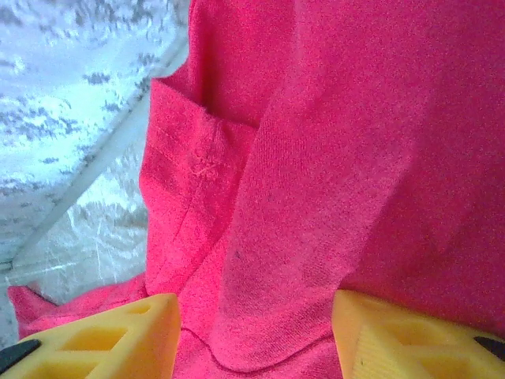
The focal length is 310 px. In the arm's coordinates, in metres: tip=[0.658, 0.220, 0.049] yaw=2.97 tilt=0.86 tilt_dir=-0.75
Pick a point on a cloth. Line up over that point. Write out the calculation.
Cloth: at (323, 158)
Spot straight below the gripper: (267, 302)
Offset right in the picture ≈ 0.017 m
Offset up in the picture ≈ 0.044 m
Picture right, in the arm's axes = (cos(yaw), sin(yaw)) = (cos(2.97), sin(2.97)) = (-0.985, 0.171)
Picture up, in the arm's axes = (-sin(yaw), cos(yaw)) = (-0.171, -0.985)
Move = offset right * picture right + offset up * picture up = 0.017 * (-0.985, 0.171) + 0.044 * (-0.171, -0.985) = (-0.024, -0.040) m
Goal = tip + move = (0.658, 0.220) + (-0.024, -0.040) = (0.634, 0.180) m
Distance to move = sqrt((-0.024)^2 + (-0.040)^2) = 0.047 m
Lined up to begin with (within 0.02 m)? 0.047 >= 0.02, so no
